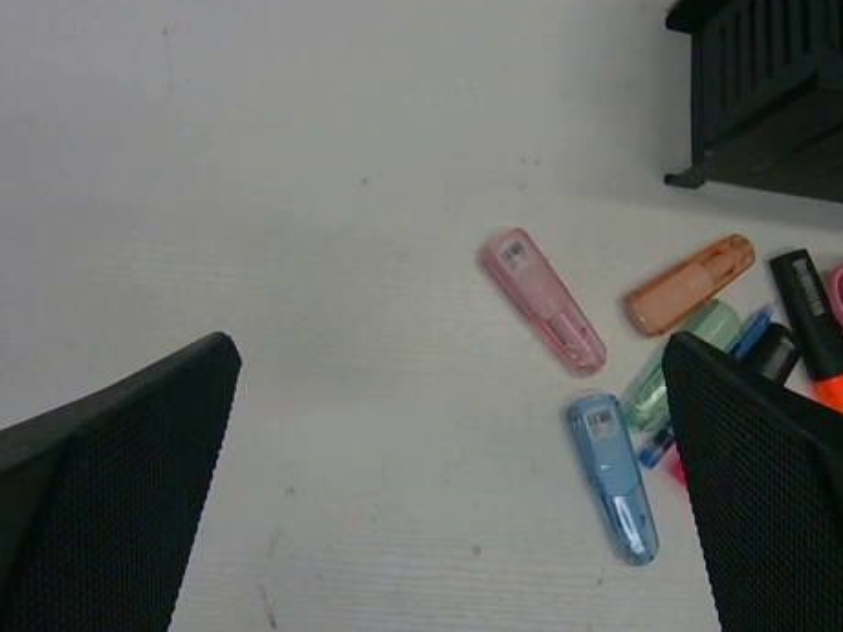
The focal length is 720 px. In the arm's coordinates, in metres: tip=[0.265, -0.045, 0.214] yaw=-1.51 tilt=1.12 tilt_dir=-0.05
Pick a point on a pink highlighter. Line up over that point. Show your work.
Pink highlighter: pixel (512, 255)
Spot straight below the gripper: (360, 419)
Error right in the picture ≈ 0.071 m
Error up in the picture ≈ 0.082 m
Picture right, in the arm's axes = (cos(yaw), sin(yaw)) = (cos(-1.51), sin(-1.51)) = (0.061, -0.998)
Picture up, in the arm's axes = (-sin(yaw), cos(yaw)) = (0.998, 0.061)
Move = error right × picture right + error up × picture up = 0.071 × (0.061, -0.998) + 0.082 × (0.998, 0.061) = (0.086, -0.066) m
Goal = tip + move = (0.265, -0.045) + (0.086, -0.066) = (0.351, -0.111) m
Length of the move = √(0.086² + (-0.066)²) = 0.108 m
Already lined up (within 0.02 m)? 0.108 ≥ 0.02, so no
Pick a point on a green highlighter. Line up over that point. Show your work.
Green highlighter: pixel (715, 323)
Spot straight below the gripper: (360, 419)
Error right in the picture ≈ 0.184 m
Error up in the picture ≈ 0.052 m
Picture right, in the arm's axes = (cos(yaw), sin(yaw)) = (cos(-1.51), sin(-1.51)) = (0.061, -0.998)
Picture up, in the arm's axes = (-sin(yaw), cos(yaw)) = (0.998, 0.061)
Move = error right × picture right + error up × picture up = 0.184 × (0.061, -0.998) + 0.052 × (0.998, 0.061) = (0.063, -0.180) m
Goal = tip + move = (0.265, -0.045) + (0.063, -0.180) = (0.328, -0.225) m
Length of the move = √(0.063² + (-0.180)²) = 0.191 m
Already lined up (within 0.02 m)? 0.191 ≥ 0.02, so no
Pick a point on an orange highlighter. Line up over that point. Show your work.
Orange highlighter: pixel (675, 292)
Spot straight below the gripper: (360, 419)
Error right in the picture ≈ 0.161 m
Error up in the picture ≈ 0.067 m
Picture right, in the arm's axes = (cos(yaw), sin(yaw)) = (cos(-1.51), sin(-1.51)) = (0.061, -0.998)
Picture up, in the arm's axes = (-sin(yaw), cos(yaw)) = (0.998, 0.061)
Move = error right × picture right + error up × picture up = 0.161 × (0.061, -0.998) + 0.067 × (0.998, 0.061) = (0.077, -0.157) m
Goal = tip + move = (0.265, -0.045) + (0.077, -0.157) = (0.342, -0.202) m
Length of the move = √(0.077² + (-0.157)²) = 0.175 m
Already lined up (within 0.02 m)? 0.175 ≥ 0.02, so no
